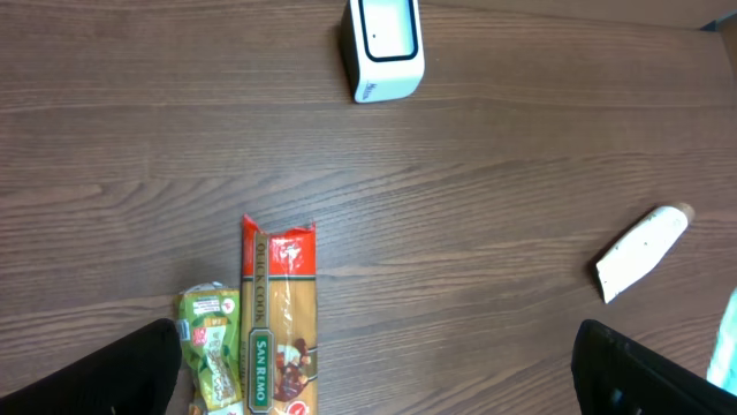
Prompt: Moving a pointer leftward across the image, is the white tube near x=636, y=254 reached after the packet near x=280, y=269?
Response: No.

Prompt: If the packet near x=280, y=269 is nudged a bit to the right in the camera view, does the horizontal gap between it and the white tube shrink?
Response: Yes.

